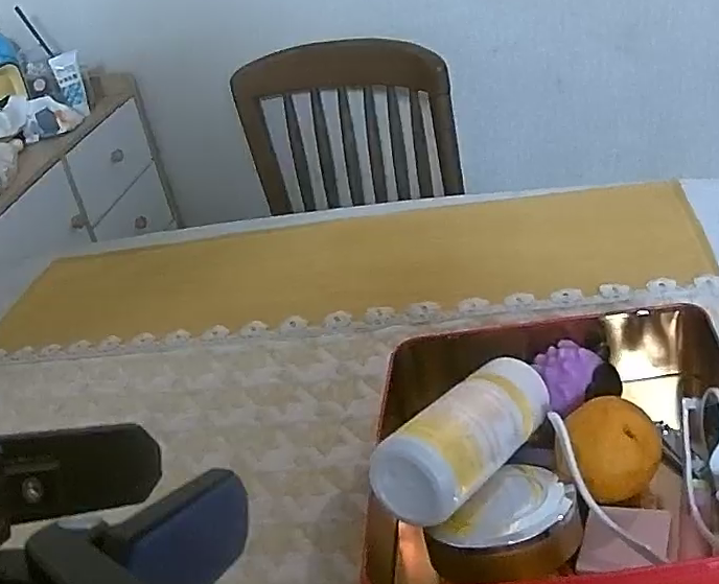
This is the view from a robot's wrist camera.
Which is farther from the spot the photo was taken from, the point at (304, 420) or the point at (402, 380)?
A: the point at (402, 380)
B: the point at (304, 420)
B
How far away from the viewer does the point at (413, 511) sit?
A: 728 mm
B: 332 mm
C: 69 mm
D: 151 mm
B
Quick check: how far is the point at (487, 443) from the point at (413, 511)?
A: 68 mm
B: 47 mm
B
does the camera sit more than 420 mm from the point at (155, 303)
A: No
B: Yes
B
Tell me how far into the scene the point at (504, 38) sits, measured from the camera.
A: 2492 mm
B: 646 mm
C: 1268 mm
C
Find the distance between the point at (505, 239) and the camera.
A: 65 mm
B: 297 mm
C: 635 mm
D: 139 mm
C
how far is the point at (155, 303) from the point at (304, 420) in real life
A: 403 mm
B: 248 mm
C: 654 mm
B
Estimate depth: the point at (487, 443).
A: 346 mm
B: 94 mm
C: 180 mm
A
